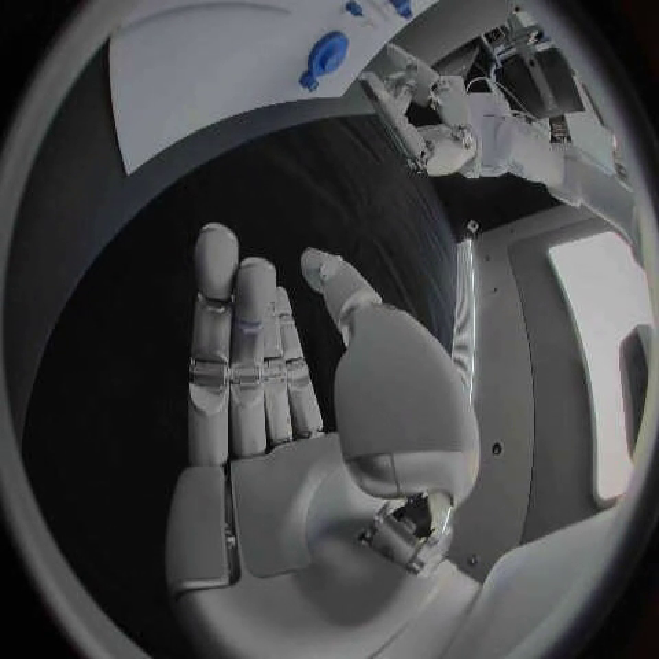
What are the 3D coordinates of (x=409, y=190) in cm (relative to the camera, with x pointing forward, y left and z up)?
(140.8, -77.9, 101.9)

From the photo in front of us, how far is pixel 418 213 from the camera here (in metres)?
1.469

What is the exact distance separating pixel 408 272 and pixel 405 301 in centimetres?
19.6

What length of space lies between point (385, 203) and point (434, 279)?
2.798 feet

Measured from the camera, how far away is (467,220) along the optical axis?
7.255 feet

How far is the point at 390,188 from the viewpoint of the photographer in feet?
3.850

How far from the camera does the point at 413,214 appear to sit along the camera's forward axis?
1.394m

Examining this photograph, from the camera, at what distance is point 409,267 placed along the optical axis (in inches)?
48.74

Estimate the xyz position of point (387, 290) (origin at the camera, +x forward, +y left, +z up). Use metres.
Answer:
(1.027, -0.366, 0.180)

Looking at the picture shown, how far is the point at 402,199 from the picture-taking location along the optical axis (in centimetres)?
129.2

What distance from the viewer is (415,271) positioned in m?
1.298

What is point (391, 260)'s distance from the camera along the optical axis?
1088 millimetres

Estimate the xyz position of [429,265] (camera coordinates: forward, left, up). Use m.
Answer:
(1.504, -0.958, 0.466)

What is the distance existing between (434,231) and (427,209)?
210 mm

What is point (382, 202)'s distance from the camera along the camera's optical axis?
107.5 cm
